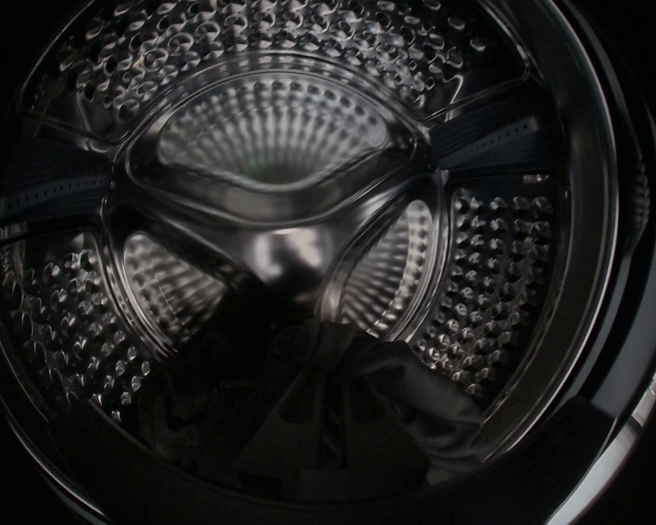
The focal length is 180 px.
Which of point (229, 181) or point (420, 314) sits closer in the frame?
point (229, 181)

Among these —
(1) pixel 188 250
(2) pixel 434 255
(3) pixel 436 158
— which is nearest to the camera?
(1) pixel 188 250

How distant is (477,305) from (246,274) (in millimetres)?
304

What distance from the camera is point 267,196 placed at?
164mm

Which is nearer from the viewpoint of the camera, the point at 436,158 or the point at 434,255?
the point at 436,158

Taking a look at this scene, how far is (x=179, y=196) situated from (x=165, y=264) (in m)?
0.076

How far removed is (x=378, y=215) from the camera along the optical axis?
19.9cm

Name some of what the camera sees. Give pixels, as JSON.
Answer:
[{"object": "steel drum", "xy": [274, 136]}]

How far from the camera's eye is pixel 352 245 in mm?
191

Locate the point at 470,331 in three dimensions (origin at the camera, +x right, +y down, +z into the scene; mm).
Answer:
(207, 99, 203)

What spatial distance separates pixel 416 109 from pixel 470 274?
0.810 ft

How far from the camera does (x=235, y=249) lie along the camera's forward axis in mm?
165

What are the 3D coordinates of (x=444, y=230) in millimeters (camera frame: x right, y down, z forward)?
(191, -51, 254)

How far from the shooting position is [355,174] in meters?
0.185

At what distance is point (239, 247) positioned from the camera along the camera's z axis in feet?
0.542

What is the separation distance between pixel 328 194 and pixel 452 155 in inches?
6.14

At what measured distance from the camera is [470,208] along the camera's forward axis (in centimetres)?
20.8

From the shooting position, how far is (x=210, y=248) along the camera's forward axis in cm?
16.0
